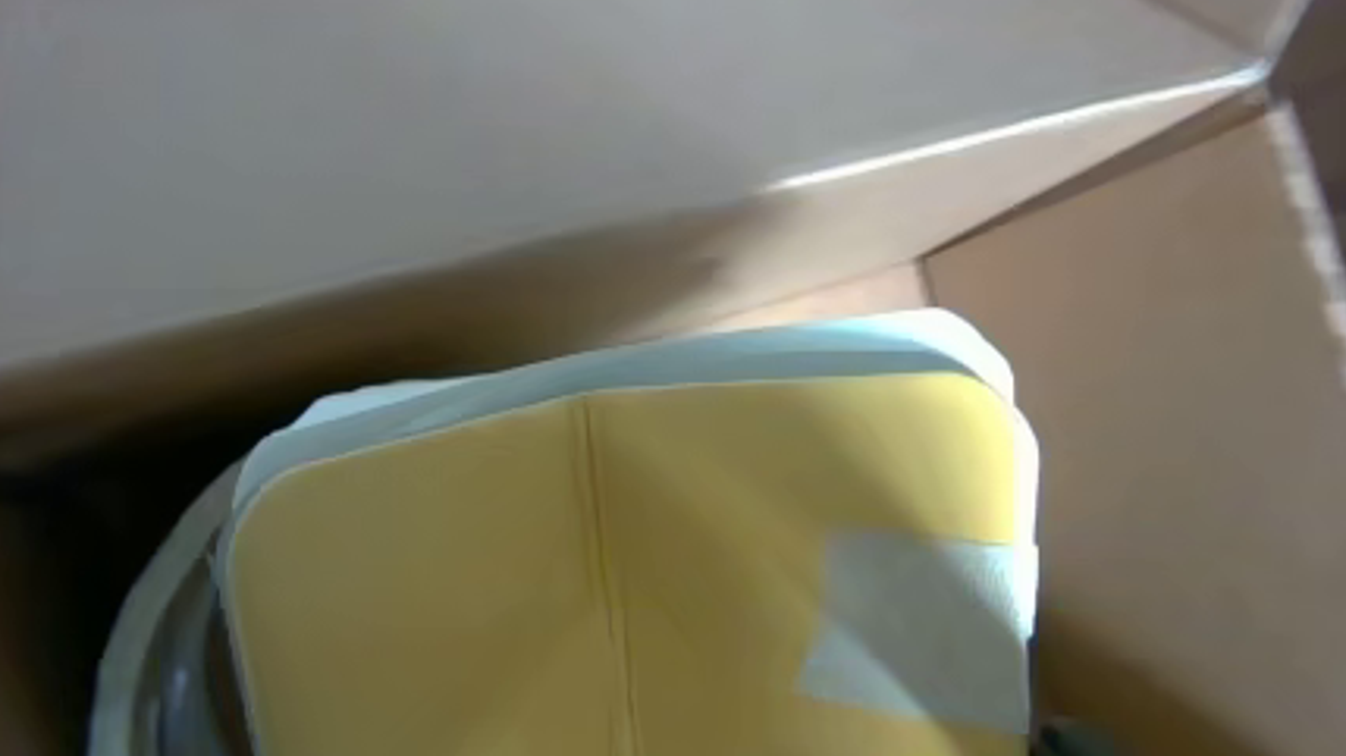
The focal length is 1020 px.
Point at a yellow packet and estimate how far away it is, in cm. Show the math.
Location: (635, 676)
Endpoints: (233, 647), (1027, 647)
Span in the image = 1027 - 233 = 794 px
Actual span ≈ 5.9 cm
Depth = focal length · actual span / span in the image = 1020 · 5.9 / 794 = 7.6 cm
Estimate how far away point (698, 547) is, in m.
0.079
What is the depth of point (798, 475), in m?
0.077
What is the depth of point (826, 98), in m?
0.145
